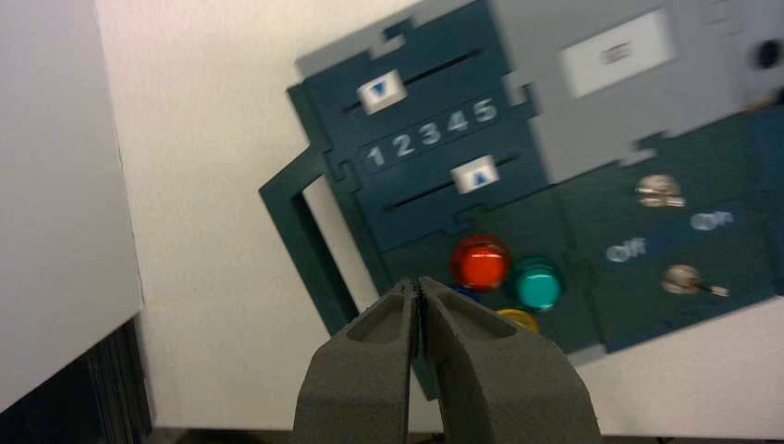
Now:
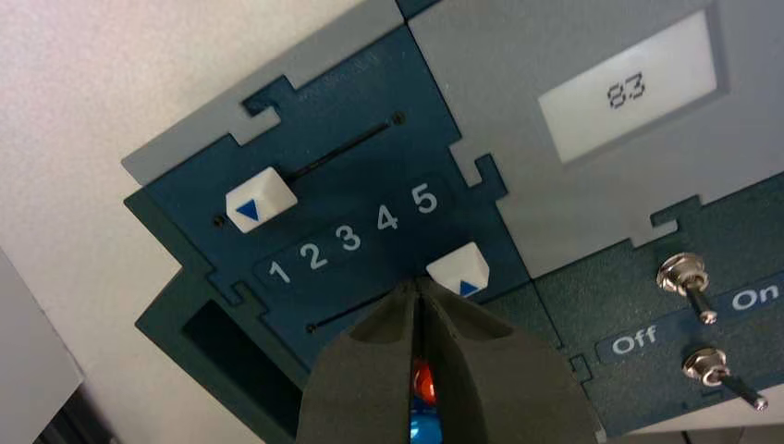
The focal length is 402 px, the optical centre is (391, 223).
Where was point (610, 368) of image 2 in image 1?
[610, 276]
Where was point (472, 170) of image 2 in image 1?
[518, 94]
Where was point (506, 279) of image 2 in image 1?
[534, 182]
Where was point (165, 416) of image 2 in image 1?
[203, 355]
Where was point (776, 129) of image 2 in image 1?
[713, 89]
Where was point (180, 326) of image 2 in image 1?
[291, 196]
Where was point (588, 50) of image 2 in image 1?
[594, 23]
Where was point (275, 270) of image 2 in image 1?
[373, 154]
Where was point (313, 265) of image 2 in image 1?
[401, 152]
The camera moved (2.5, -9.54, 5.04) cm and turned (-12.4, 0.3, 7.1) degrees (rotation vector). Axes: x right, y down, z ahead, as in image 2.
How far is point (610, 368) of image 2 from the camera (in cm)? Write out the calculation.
Same point in image 1: (610, 276)
Lens distortion: small
Without the rotation = (610, 276) rotated by (12.4, -0.3, -7.1) degrees = (607, 161)
Disparity in y = 161 − 368 = -207 px
Pixels from centre = 161 − 223 = -62 px
Depth = (focal length × move down − pixels from centre × move ahead) / disparity = (402 × (-9.54) − (-62) × 5.04) / (-207) = (-3835.08 − (-312.48)) / (-207) = -3522.6 / (-207) = 17.0 cm
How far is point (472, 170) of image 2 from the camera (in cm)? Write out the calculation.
Same point in image 1: (518, 94)
Lens distortion: small
Without the rotation = (518, 94) rotated by (12.4, -0.3, -7.1) degrees = (505, -27)
Disparity in y = -27 − 170 = -197 px
Pixels from centre = -27 − 223 = -250 px
Depth = (focal length × move down − pixels from centre × move ahead) / disparity = (402 × (-9.54) − (-250) × 5.04) / (-197) = (-3835.08 − (-1260)) / (-197) = -2575.08 / (-197) = 13.1 cm
